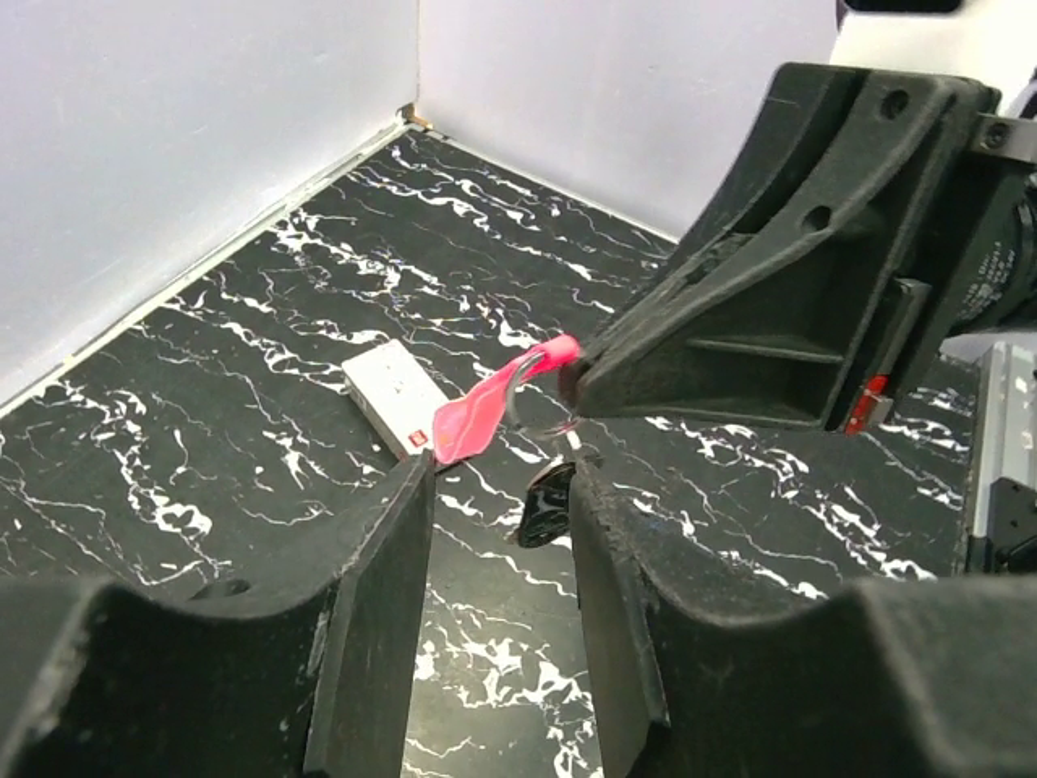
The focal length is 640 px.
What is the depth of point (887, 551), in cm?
50.3
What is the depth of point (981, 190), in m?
0.168
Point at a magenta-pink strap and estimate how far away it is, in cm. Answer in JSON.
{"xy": [465, 422], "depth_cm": 20.9}
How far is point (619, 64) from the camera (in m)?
0.670
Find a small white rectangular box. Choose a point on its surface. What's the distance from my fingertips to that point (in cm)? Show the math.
Where the fingertips would meet: pixel (498, 474), depth ≈ 14.9 cm
Small white rectangular box: pixel (397, 396), depth ≈ 50.1 cm
Forward = object depth − fingertip depth = 50.1 − 14.9 = 35.2 cm
Right of the fingertips ≈ -8.4 cm
Down from the fingertips ≈ -1.6 cm
Distance = √(forward² + right² + down²) = √(35.2² + (-8.4)² + (-1.6)²) = 36.2 cm
